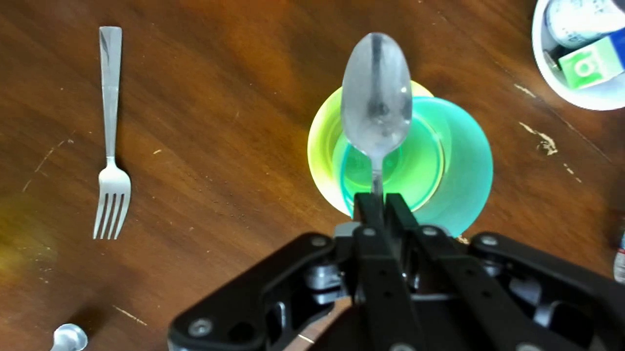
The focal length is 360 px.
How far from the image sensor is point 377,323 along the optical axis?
76mm

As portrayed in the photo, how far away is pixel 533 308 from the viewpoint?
0.107 meters

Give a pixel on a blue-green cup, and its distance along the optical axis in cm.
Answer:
(467, 166), 21.9 cm

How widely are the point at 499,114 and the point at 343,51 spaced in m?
0.161

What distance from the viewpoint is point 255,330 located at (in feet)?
0.280

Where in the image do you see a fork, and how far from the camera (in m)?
[112,132], 0.317 m

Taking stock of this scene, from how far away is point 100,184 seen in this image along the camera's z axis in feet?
1.074

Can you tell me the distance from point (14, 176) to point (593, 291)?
41.4 centimetres

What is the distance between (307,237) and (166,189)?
251 millimetres

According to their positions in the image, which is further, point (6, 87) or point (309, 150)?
point (6, 87)

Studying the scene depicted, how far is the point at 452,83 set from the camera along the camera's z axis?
0.335 metres

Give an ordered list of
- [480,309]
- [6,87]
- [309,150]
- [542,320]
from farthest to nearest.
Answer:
[6,87], [309,150], [542,320], [480,309]

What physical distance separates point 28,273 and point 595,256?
1.816ft

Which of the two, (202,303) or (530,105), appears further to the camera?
(530,105)

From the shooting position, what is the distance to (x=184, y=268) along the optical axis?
13.49 inches

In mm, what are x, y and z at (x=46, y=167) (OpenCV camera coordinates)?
(-243, -10, 324)

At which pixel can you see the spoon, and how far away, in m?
[377, 92], 0.171 m

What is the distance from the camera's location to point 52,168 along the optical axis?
32.4 cm

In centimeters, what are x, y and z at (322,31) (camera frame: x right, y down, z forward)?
(0.7, -13.2, 32.3)

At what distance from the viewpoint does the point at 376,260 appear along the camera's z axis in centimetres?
10.3

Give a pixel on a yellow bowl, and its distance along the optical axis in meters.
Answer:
(320, 146), 0.297 meters
